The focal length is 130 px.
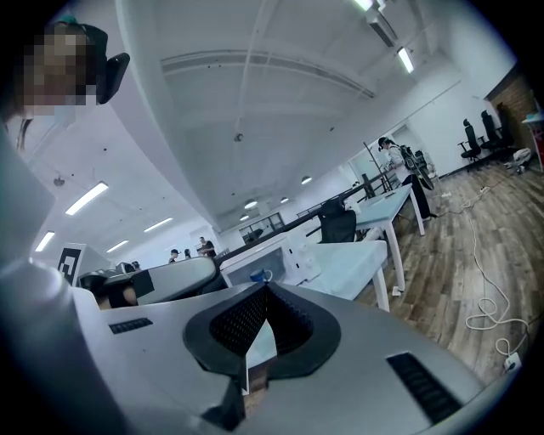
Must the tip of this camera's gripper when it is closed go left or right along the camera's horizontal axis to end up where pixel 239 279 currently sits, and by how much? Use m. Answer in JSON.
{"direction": "left", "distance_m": 0.140}

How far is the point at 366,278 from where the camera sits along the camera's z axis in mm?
478

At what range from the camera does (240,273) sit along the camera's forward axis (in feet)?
1.953

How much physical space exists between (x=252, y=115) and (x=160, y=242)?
5347mm

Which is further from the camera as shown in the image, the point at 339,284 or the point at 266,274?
the point at 266,274

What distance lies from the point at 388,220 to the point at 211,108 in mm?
2969

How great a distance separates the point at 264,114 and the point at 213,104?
1.132 metres

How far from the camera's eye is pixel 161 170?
1163mm

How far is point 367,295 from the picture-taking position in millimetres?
1010

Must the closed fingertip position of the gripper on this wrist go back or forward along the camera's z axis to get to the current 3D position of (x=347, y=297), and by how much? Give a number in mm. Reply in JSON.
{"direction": "forward", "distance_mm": 321}

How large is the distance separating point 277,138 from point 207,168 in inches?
81.33

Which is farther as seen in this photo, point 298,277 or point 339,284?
point 298,277

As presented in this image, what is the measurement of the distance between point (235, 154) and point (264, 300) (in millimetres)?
3605

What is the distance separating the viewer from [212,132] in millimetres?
2273

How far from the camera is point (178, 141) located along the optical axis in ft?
6.646

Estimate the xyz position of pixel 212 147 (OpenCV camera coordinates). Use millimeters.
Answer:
(-1310, -1626, 2599)

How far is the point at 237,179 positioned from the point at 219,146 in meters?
1.510

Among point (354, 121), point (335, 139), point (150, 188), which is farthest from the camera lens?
point (335, 139)

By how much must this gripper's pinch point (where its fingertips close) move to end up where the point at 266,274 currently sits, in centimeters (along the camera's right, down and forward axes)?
(-0.8, 23.4, 51.8)

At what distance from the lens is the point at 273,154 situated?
12.434 ft

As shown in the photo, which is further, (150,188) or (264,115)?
(150,188)

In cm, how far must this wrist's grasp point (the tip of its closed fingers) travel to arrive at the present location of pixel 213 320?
5.8

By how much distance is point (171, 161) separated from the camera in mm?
1178

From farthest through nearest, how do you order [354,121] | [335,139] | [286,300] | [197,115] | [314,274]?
[335,139], [354,121], [197,115], [314,274], [286,300]

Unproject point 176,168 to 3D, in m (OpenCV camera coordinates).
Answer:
(-1.138, -0.610, 1.327)

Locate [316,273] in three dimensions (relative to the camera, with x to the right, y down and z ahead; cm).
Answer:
(22.4, 26.5, 56.7)

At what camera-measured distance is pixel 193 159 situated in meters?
2.610
